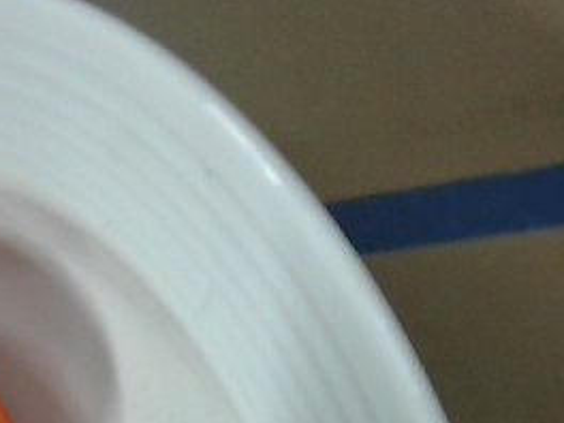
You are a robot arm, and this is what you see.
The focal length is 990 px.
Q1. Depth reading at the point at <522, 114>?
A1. ~0.159 m

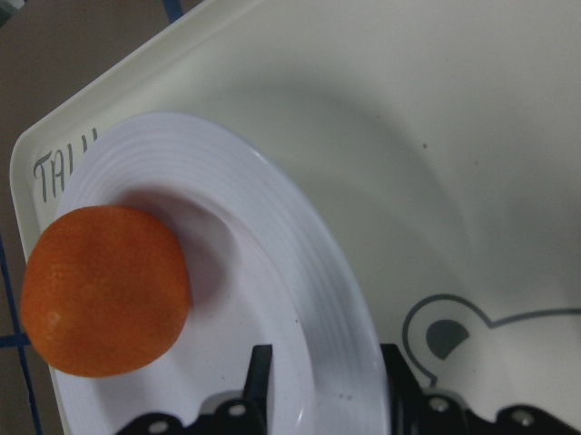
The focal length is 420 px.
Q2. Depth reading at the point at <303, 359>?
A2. ~0.183 m

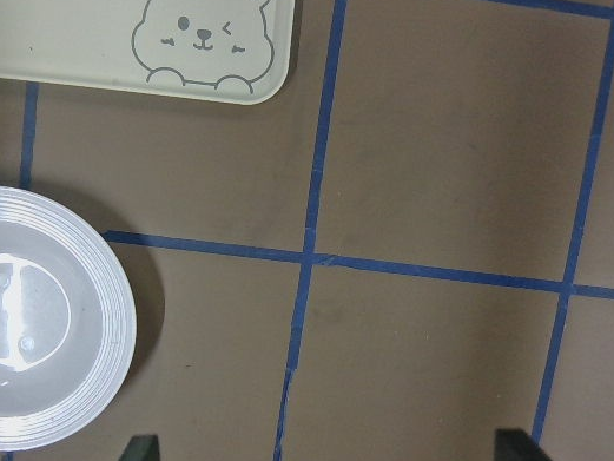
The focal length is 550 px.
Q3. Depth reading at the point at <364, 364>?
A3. ~0.499 m

